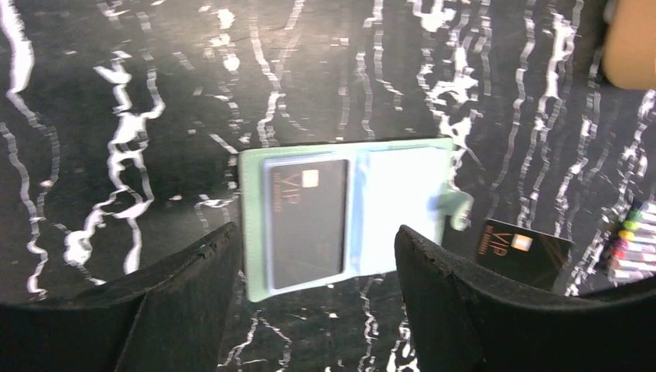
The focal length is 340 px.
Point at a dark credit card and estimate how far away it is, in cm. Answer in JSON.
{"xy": [308, 184], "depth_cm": 21.5}
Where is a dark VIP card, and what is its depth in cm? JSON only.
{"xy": [522, 253], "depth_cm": 23.0}
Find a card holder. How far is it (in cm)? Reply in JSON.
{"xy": [331, 195], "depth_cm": 22.4}
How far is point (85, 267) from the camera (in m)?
0.185
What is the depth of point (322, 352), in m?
0.273
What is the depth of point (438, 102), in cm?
24.0
